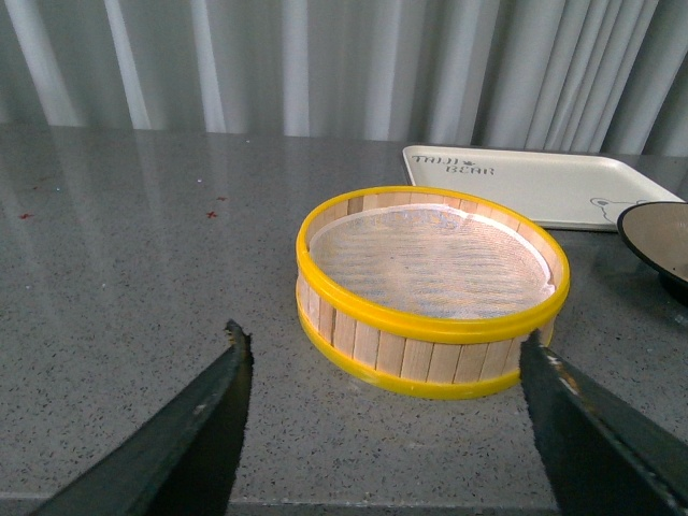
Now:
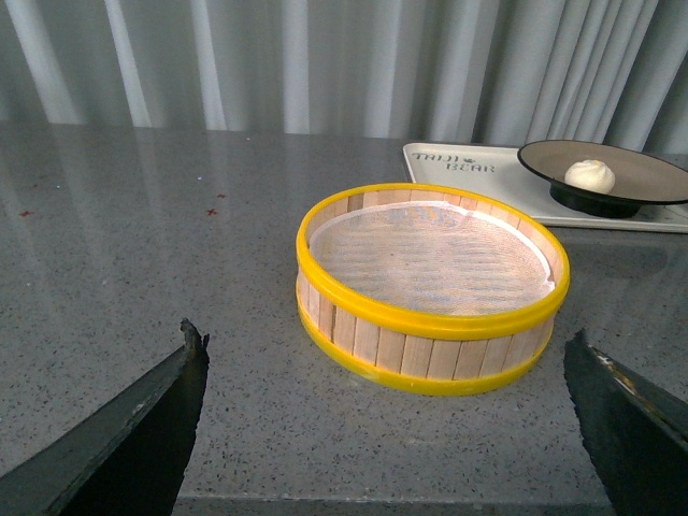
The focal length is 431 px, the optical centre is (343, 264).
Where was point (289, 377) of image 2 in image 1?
[289, 381]
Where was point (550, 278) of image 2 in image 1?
[550, 282]
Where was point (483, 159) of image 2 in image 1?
[482, 162]
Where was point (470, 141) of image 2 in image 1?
[469, 143]
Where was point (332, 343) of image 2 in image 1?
[332, 346]
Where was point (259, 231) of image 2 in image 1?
[259, 234]
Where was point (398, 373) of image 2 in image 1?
[398, 377]
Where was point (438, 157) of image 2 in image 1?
[437, 160]
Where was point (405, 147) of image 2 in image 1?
[405, 150]
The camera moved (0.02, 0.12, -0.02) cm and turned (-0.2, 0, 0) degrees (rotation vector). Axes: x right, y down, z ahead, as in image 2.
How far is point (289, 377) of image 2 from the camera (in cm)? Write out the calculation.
In image 1: (289, 381)
Lens distortion: small
Without the rotation = (289, 381) rotated by (0.2, 0, 0) degrees = (289, 379)
Disparity in y = 379 - 377 = 2 px, too small to triangulate
Depth by eye: about 30.4 cm
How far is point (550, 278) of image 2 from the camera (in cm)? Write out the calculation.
In image 1: (550, 282)
Lens distortion: small
Without the rotation = (550, 282) rotated by (0.2, 0, 0) degrees = (550, 280)
Disparity in y = 280 - 278 = 2 px, too small to triangulate
Depth by eye: about 34.2 cm
